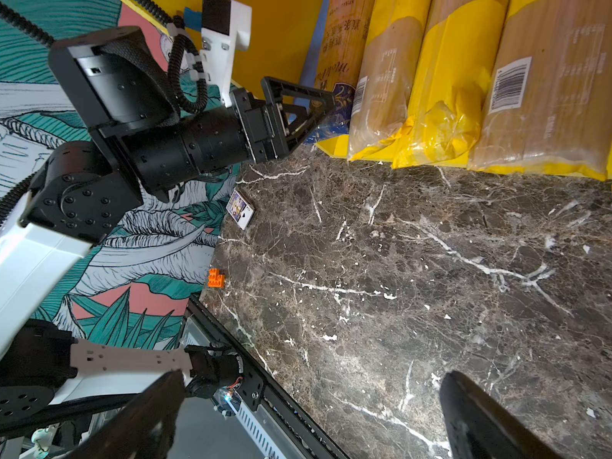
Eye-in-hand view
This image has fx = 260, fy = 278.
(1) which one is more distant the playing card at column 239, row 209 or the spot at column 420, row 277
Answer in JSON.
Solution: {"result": "playing card at column 239, row 209"}
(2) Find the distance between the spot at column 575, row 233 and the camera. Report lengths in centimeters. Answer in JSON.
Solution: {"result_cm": 28.7}
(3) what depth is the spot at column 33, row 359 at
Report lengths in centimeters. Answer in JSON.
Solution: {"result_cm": 30.4}
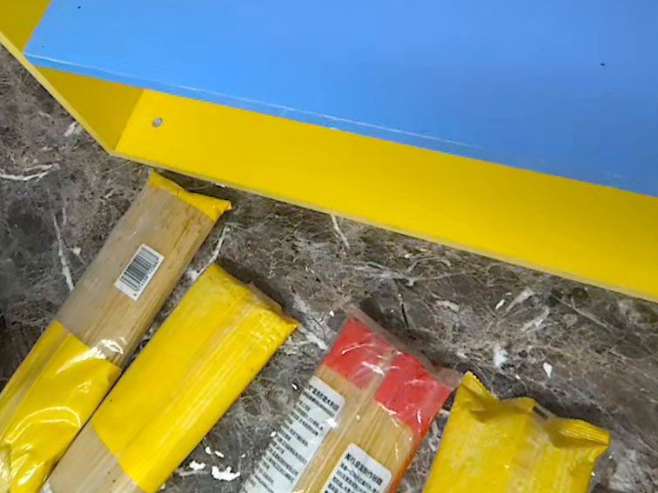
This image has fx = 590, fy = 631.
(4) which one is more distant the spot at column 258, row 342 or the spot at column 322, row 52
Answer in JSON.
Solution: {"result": "spot at column 258, row 342"}
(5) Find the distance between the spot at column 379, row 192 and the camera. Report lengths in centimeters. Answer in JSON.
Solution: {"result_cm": 46.7}
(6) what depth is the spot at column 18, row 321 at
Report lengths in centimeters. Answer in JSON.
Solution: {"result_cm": 49.5}
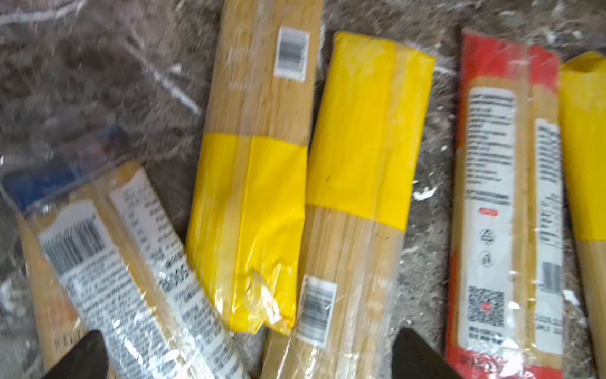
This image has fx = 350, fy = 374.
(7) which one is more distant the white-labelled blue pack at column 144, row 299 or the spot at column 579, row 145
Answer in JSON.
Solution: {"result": "spot at column 579, row 145"}
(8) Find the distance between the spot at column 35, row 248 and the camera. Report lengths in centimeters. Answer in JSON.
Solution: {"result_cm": 20.7}
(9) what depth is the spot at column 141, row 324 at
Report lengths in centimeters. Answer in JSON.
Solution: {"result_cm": 19.9}
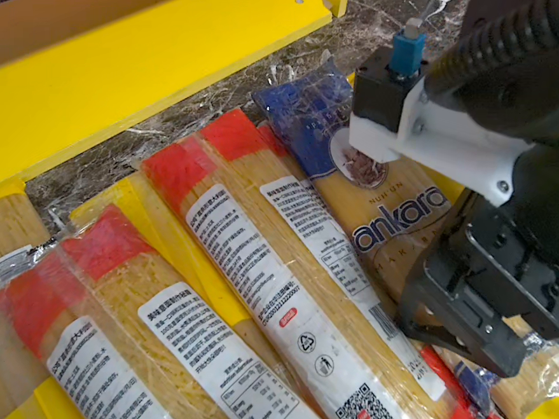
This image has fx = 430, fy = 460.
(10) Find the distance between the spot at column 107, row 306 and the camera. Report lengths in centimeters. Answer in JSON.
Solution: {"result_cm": 23.4}
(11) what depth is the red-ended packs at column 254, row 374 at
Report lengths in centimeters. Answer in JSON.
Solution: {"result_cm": 22.2}
